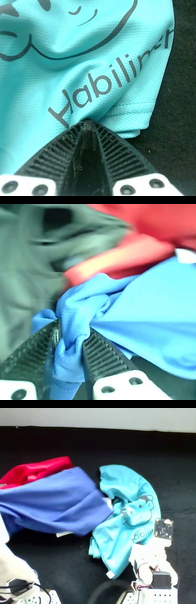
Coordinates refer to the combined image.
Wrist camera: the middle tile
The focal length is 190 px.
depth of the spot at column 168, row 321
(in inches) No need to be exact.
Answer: 5in
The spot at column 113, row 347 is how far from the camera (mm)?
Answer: 104mm
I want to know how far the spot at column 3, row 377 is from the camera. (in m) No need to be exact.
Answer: 0.08m
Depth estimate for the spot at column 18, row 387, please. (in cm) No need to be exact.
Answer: 7cm
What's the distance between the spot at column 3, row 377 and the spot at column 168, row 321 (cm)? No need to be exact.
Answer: 11cm
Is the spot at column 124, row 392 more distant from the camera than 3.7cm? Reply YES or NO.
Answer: YES
